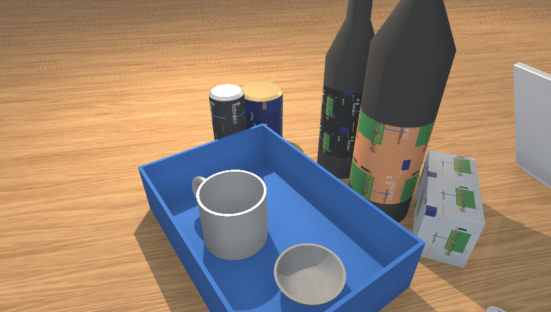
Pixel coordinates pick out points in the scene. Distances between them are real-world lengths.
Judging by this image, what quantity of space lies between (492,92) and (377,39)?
610 millimetres

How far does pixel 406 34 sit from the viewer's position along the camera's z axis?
0.337 metres

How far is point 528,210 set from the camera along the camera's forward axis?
49.2cm

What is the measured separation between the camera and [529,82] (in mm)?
441

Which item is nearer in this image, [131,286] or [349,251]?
[131,286]

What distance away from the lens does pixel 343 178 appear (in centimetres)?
55.2

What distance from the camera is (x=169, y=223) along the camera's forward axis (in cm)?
39.5

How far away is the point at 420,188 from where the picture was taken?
1.566 ft

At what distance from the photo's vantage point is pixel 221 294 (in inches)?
11.91

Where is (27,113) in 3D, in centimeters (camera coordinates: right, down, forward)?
(-53.6, -9.2, 74.0)

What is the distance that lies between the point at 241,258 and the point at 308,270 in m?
0.083

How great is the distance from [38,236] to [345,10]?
1.434m

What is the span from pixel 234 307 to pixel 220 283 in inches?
1.34

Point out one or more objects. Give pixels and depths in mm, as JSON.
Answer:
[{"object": "mug", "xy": [232, 199], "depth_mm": 469}, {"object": "box", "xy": [448, 208], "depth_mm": 387}, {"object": "bowl", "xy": [309, 274], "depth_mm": 398}]

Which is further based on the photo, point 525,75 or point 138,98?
point 138,98

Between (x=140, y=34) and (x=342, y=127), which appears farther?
(x=140, y=34)

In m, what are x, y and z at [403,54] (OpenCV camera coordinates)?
(0.127, -0.101, 0.339)

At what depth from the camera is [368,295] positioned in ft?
1.056
